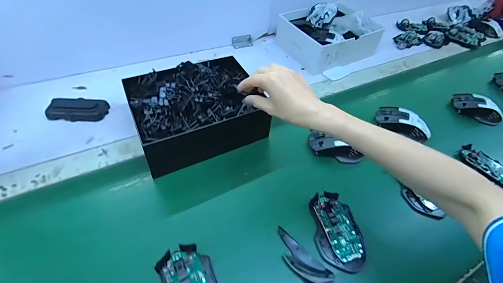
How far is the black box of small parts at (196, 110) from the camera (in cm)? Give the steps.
Endpoints: (145, 157), (270, 116)
True size ≈ 25.3 cm
Size in pixels = √((270 - 145)² + (157 - 116)²) = 132 px
Focal length ≈ 280 px
Depth = focal length · true size / size in pixels = 280 · 25.3 / 132 = 53.7 cm
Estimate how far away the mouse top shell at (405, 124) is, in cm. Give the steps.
Endpoints: (375, 112), (431, 135)
True size ≈ 13.0 cm
Size in pixels = √((431 - 375)² + (135 - 112)²) = 61 px
Depth = focal length · true size / size in pixels = 280 · 13.0 / 61 = 59.7 cm
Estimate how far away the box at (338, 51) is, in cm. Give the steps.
Endpoints: (276, 33), (376, 51)
True size ≈ 29.5 cm
Size in pixels = √((376 - 276)² + (51 - 33)²) = 102 px
Depth = focal length · true size / size in pixels = 280 · 29.5 / 102 = 81.0 cm
